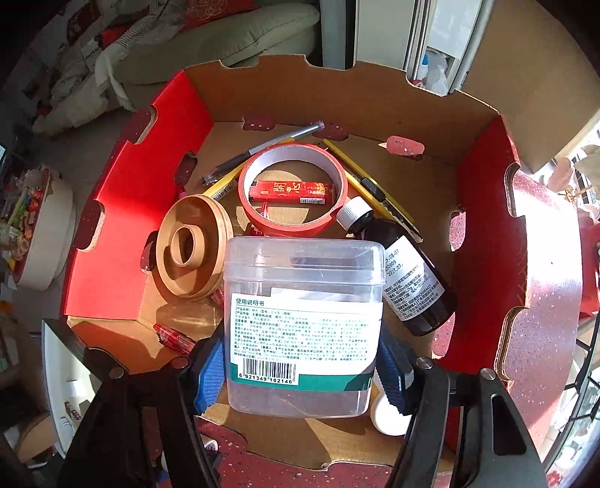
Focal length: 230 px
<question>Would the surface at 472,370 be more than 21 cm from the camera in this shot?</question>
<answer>No.</answer>
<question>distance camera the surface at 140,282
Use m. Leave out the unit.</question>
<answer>0.182</answer>
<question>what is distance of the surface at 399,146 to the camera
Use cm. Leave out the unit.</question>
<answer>19.1</answer>
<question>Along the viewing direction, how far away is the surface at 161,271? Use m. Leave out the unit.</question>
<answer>0.175</answer>
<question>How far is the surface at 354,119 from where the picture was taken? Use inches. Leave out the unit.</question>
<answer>7.2</answer>
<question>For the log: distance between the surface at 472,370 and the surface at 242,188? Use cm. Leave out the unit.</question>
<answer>20.0</answer>
